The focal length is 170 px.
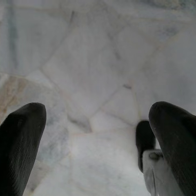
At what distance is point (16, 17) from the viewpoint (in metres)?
0.81

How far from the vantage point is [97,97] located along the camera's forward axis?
2.257ft

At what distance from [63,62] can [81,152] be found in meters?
0.39

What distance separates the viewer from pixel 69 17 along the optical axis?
2.352 feet

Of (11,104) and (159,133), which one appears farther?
(11,104)

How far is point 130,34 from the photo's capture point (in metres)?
0.67

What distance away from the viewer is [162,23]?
651mm

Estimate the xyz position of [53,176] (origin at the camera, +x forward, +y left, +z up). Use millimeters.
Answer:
(722, 195, -347)

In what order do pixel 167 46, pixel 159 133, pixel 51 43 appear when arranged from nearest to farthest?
pixel 159 133 < pixel 167 46 < pixel 51 43

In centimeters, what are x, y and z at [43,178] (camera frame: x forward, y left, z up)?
(73.1, 24.6, -36.4)

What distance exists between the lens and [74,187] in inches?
27.87

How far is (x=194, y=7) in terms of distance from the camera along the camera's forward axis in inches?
25.10

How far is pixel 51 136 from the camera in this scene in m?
0.72

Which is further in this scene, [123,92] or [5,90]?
[5,90]

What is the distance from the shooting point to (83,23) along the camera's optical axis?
0.70 m

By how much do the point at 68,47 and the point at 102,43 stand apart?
147mm

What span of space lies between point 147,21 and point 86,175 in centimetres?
66.8

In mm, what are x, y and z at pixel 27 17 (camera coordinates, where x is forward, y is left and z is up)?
(797, 348, 399)

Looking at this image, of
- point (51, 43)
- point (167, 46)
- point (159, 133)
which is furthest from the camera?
point (51, 43)

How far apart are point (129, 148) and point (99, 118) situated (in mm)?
165

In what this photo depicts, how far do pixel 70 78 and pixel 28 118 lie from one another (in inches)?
25.42

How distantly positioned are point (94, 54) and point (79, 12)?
0.633 feet

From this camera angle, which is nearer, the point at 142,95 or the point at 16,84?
the point at 142,95
